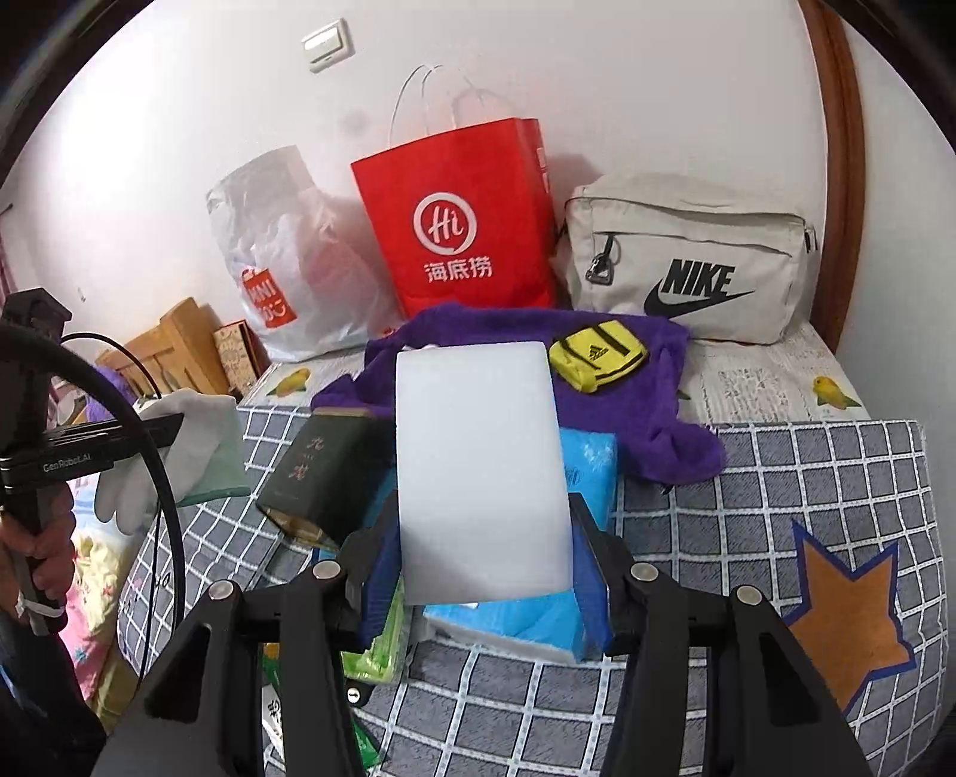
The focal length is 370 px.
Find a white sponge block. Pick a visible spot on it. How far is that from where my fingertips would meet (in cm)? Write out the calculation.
Where the fingertips would meet: pixel (489, 507), depth ≈ 12.9 cm
White sponge block: pixel (483, 492), depth ≈ 9.6 cm
Forward = object depth − fingertip depth = 9.6 − 12.9 = -3.3 cm
Right of the fingertips ≈ -0.2 cm
Down from the fingertips ≈ -1.4 cm
Distance = √(forward² + right² + down²) = √((-3.3)² + (-0.2)² + (-1.4)²) = 3.6 cm
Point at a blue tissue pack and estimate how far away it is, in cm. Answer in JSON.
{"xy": [542, 627], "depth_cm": 16.3}
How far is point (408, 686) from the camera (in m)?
0.189
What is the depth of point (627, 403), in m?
0.332
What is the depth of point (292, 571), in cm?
27.1
